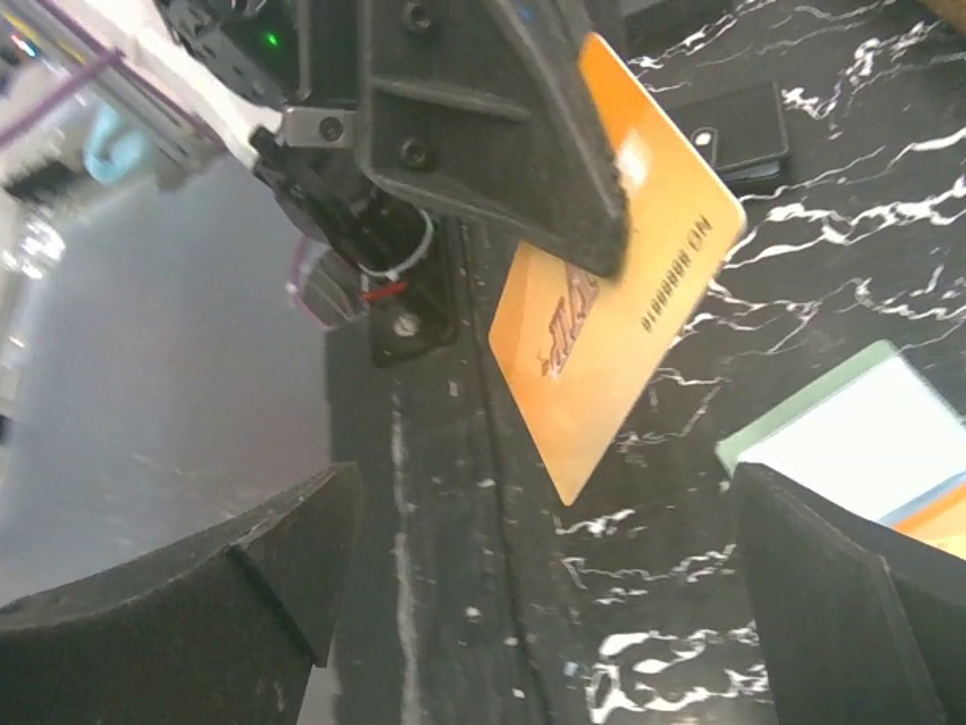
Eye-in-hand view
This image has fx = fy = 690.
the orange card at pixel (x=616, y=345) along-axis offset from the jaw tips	0.3 inches
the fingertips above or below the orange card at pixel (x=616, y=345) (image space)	below
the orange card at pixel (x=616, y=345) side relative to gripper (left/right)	right
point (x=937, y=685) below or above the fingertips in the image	below
